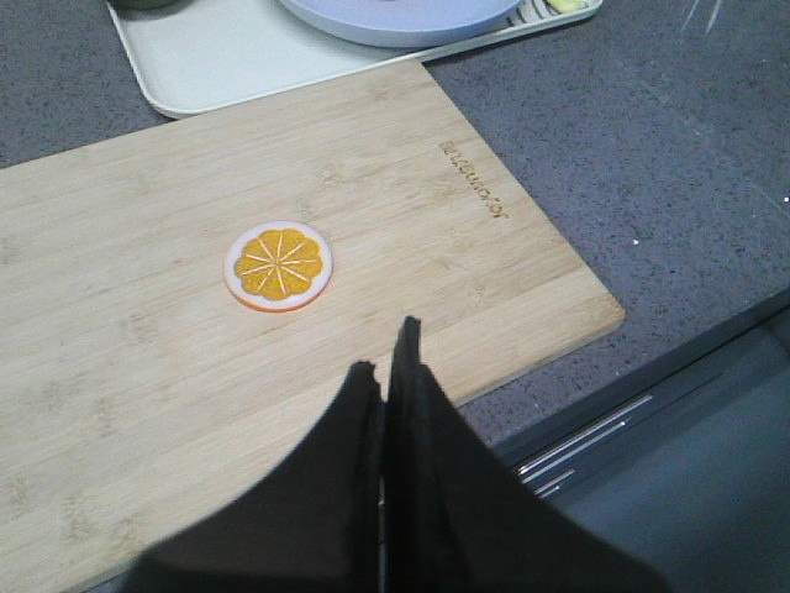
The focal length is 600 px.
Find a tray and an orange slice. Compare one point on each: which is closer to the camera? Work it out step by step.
Tray: at (204, 56), depth ≈ 44.6 cm
Orange slice: at (278, 264), depth ≈ 32.4 cm
Comparison: 32.4 < 44.6
Answer: orange slice
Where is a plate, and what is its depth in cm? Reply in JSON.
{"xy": [470, 21], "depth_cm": 44.9}
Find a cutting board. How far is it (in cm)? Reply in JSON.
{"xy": [154, 394], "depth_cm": 28.2}
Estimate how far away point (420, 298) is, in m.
0.324
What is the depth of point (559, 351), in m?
0.312
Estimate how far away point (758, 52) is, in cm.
49.2
